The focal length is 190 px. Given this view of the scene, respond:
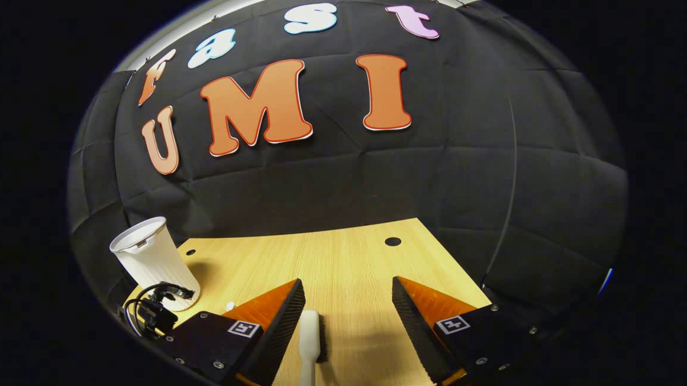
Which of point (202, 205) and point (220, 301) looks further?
point (202, 205)

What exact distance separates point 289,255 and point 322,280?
14.1 cm

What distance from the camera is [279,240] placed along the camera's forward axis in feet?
1.759

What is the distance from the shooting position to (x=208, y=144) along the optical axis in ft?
1.580

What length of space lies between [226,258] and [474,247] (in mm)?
882

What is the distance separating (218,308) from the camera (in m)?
0.245

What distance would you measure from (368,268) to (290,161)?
1.218ft

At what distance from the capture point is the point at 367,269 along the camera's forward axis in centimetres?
37.3

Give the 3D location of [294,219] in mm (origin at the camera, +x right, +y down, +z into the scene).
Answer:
(-151, 91, 585)

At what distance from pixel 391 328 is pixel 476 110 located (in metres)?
0.737

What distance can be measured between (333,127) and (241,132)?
26.0cm

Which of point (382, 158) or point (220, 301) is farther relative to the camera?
point (382, 158)

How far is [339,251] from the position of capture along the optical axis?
457 mm

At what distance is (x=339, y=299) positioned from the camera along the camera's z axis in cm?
29.2

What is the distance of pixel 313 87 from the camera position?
0.459m

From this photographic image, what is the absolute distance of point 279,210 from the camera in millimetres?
573

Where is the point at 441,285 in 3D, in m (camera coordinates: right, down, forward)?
(0.184, 0.187, 0.290)

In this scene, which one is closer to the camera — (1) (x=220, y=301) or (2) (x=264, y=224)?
(1) (x=220, y=301)

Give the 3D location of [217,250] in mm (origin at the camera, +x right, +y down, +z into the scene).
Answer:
(-386, 189, 480)

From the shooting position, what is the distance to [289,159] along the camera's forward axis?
1.699 feet

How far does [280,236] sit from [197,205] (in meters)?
0.347
